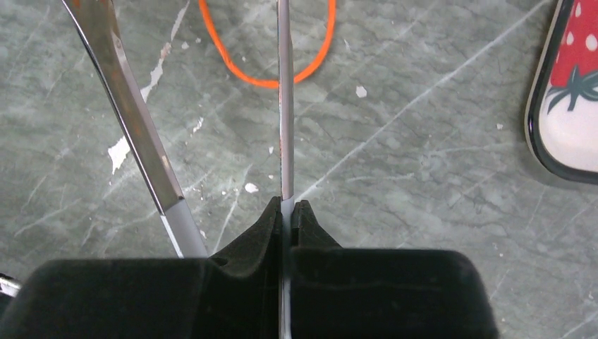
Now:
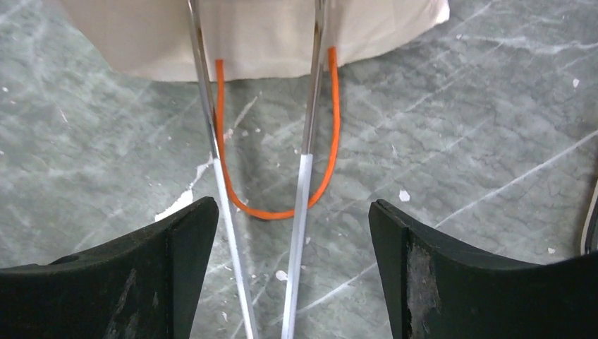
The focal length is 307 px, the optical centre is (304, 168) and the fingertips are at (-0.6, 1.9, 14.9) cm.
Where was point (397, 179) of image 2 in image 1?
[352, 75]
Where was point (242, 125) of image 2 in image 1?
[179, 36]
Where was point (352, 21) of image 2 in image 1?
out of view
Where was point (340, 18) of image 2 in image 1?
out of view
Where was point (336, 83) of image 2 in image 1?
out of view
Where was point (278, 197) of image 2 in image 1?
[233, 111]
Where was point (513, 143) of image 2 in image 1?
[465, 22]
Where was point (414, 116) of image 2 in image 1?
[364, 4]
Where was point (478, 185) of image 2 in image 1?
[432, 71]
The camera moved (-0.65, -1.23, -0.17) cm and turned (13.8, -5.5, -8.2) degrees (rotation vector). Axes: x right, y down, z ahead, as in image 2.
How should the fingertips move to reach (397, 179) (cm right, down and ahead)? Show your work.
In image 1: (352, 75)
Lens distortion: small
Without the rotation = (352, 75) rotated by (-13.8, 5.5, 8.2) degrees = (388, 160)
Disparity in y = 160 - 179 = -19 px
Pixels from centre = 160 - 168 = -8 px
Depth = (focal length × move down - pixels from centre × move ahead) / disparity = (307 × (-1.23) - (-8) × (-0.17)) / (-19) = (-377.61 - 1.36) / (-19) = -378.97 / (-19) = 19.9 cm
Right of the camera = (x - centre x) × depth / focal length = (397 - 304) × 19.9 / 307 = 6.0 cm
Down from the camera = (y - centre y) × depth / focal length = (179 - 168) × 19.9 / 307 = 0.7 cm
Offset = (right, down, depth) - fingertips = (6.0, 0.7, 19.9) - (-0.6, 1.9, 14.9) = (6.6, -1.2, 5.0) cm
Between the fingers? no
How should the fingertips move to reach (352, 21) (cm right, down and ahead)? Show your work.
In image 1: out of view, so can't triangulate
Depth by eye ≈ 19.5 cm
Right of the camera = (x - centre x) × depth / focal length = (352 - 304) × 19.5 / 307 = 3.0 cm
Down from the camera = (y - centre y) × depth / focal length = (21 - 168) × 19.5 / 307 = -9.3 cm
Offset = (right, down, depth) - fingertips = (3.0, -9.3, 19.5) - (-0.6, 1.9, 14.9) = (3.6, -11.2, 4.6) cm
Between the fingers? no
